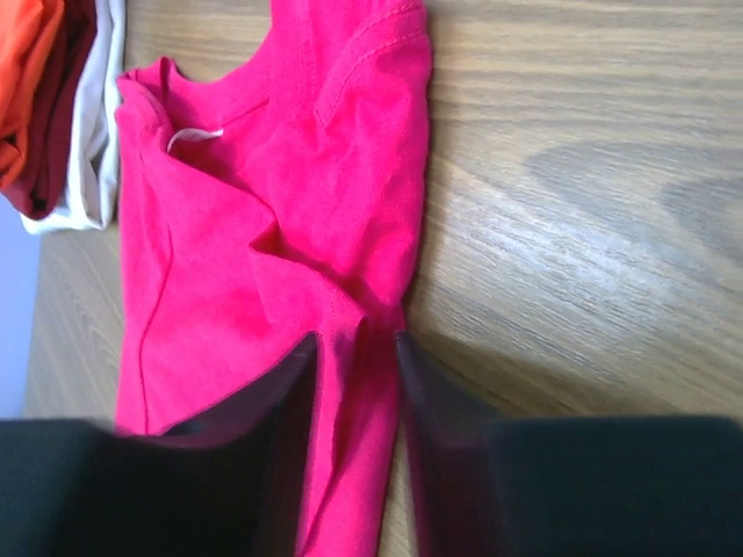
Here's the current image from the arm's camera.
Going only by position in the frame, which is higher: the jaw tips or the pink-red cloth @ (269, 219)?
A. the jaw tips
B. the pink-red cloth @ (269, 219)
B. the pink-red cloth @ (269, 219)

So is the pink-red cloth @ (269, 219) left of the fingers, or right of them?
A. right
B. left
B. left

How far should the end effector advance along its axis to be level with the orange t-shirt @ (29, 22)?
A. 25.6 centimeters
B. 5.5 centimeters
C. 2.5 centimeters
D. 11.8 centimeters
A. 25.6 centimeters

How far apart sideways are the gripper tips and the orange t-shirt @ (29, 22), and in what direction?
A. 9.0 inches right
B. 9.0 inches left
B. 9.0 inches left

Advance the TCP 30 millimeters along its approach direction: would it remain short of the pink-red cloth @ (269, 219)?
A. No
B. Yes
B. Yes

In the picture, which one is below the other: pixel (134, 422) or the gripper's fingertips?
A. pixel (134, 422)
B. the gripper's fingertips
A. pixel (134, 422)

